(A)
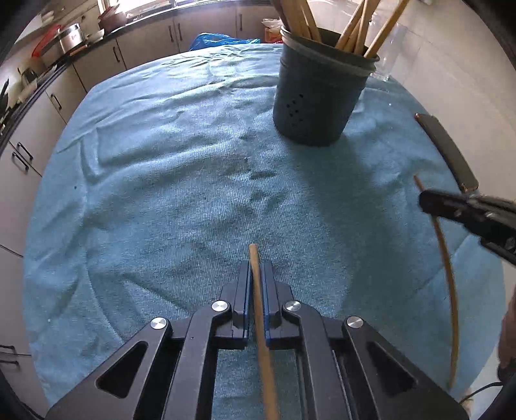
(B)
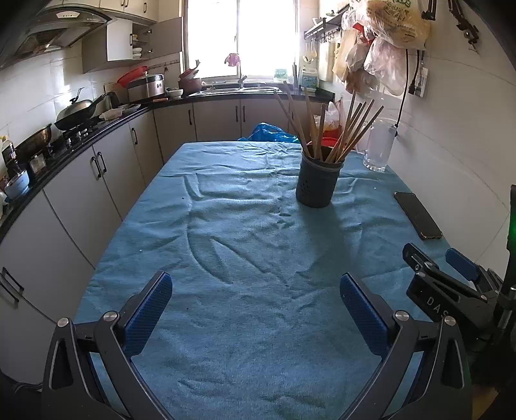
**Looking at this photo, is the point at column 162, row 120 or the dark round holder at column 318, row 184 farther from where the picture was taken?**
point at column 162, row 120

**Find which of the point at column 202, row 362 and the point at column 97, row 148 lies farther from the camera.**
point at column 97, row 148

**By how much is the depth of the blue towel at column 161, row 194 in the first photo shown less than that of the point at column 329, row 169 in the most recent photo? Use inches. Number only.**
6.6

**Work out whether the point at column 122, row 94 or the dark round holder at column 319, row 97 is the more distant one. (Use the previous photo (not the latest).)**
point at column 122, row 94

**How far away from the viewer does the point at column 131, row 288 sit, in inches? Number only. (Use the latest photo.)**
9.0

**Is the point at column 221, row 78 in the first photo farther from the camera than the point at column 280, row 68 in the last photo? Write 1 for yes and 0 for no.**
0

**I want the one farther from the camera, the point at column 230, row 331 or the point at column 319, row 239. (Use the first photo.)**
point at column 319, row 239

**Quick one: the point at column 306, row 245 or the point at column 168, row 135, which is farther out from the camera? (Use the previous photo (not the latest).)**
point at column 168, row 135

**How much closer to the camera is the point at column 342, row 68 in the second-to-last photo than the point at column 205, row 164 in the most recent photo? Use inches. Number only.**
16.2

